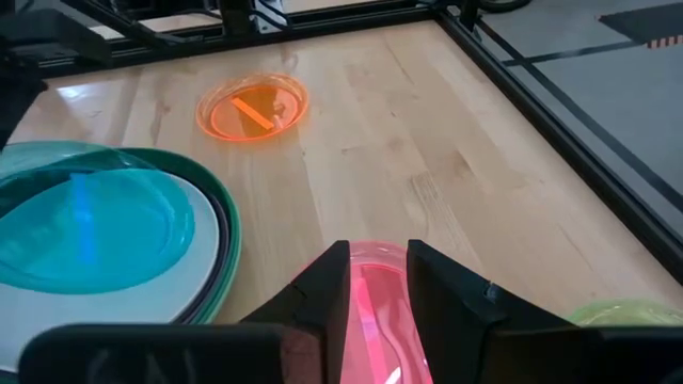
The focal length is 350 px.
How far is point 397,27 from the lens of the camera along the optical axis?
0.63 meters

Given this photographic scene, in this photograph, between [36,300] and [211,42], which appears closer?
[36,300]

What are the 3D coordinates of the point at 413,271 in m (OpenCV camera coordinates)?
(0.020, 0.021, 0.095)

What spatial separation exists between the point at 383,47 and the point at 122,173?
446 millimetres

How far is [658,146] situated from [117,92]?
6.778ft

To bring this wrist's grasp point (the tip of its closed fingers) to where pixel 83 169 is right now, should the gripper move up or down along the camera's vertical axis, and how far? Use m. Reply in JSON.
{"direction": "up", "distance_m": 0.043}

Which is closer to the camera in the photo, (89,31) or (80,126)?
(89,31)

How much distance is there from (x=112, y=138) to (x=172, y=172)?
0.19 metres

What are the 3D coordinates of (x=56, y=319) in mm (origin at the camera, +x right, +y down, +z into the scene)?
(-215, 94, 257)

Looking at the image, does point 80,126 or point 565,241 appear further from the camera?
point 80,126

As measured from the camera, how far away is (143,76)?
0.57 metres

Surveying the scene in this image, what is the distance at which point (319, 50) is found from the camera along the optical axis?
591 mm

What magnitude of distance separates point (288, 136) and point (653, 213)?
0.40m

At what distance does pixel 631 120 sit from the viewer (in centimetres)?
168.0

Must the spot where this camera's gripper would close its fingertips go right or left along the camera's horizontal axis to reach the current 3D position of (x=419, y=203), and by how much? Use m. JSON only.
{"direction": "right", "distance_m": 0.072}

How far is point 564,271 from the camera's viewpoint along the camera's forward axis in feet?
1.01

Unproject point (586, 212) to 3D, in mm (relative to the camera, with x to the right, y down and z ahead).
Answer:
(249, 19, 350)

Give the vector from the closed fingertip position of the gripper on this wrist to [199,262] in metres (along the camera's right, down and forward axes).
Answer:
(-0.127, 0.038, 0.172)

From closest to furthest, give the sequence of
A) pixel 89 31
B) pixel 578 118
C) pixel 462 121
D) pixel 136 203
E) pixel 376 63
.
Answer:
pixel 89 31 < pixel 136 203 < pixel 462 121 < pixel 376 63 < pixel 578 118

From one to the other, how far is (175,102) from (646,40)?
281.9 cm

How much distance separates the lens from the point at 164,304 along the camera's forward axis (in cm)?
25.8

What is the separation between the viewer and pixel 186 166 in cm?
35.2

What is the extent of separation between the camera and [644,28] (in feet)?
7.33

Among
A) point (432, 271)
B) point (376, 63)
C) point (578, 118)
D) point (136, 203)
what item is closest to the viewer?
point (432, 271)

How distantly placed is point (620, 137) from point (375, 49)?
63.82 inches

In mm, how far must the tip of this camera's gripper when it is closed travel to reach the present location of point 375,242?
232

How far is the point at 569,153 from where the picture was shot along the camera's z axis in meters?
0.40
